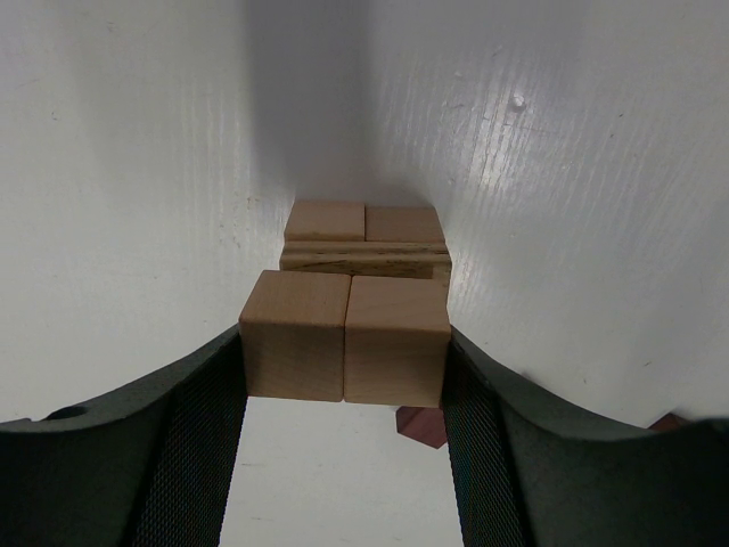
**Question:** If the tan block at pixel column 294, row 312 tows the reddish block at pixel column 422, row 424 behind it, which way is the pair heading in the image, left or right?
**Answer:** left

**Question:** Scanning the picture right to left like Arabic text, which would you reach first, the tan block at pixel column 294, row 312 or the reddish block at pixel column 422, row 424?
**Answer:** the reddish block

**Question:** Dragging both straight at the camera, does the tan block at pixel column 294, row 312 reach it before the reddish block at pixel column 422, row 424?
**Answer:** yes

